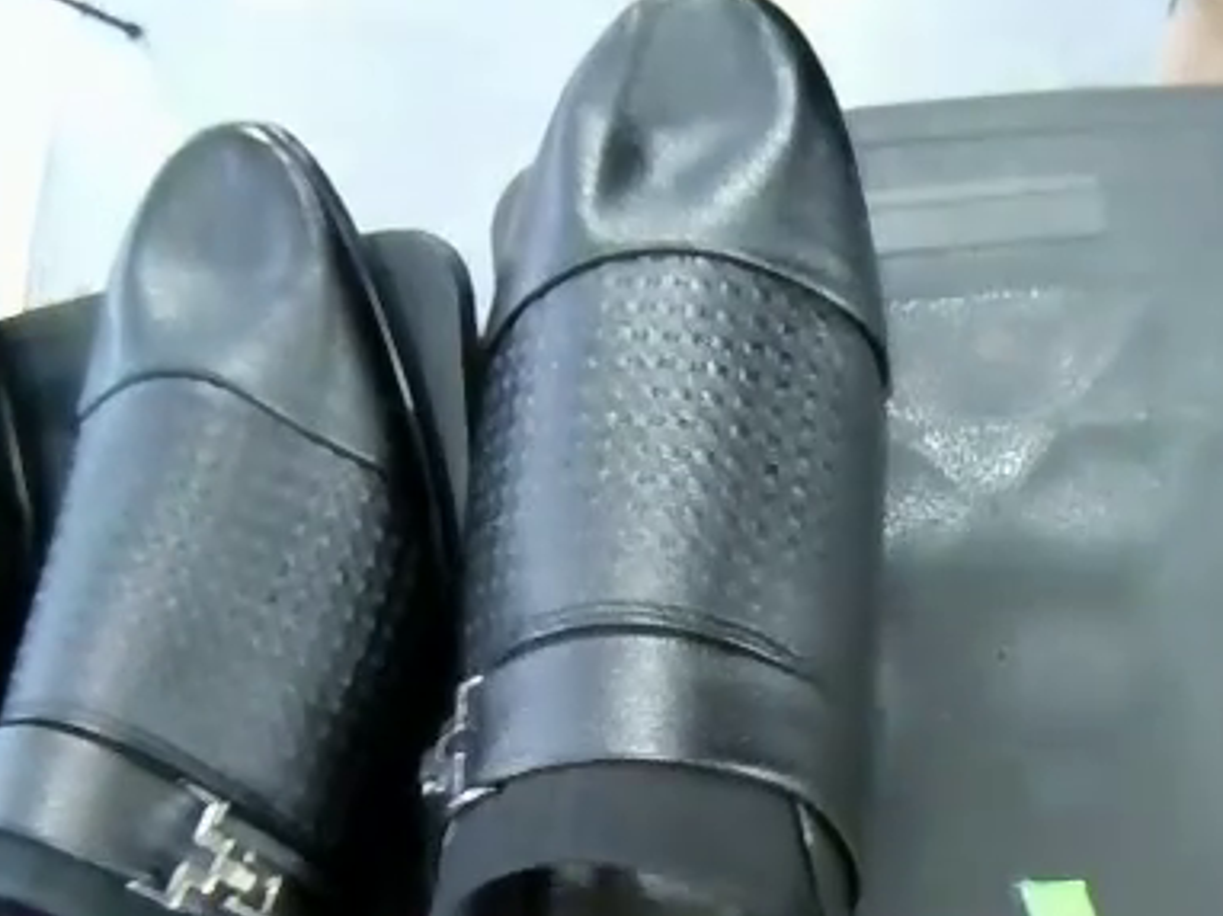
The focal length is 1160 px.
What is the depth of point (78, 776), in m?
0.193
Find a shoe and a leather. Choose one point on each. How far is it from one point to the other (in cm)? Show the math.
Shoe: at (654, 757), depth ≈ 17.3 cm
Leather: at (241, 619), depth ≈ 21.7 cm
Difference across the image ≈ 8.8 cm
Depth difference = 21.7 - 17.3 = 4.4 cm
Distance = √(difference across the image² + depth difference²) = √(8.8² + 4.4²) = 9.8 cm
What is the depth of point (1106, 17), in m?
1.245
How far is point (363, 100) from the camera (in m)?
1.476
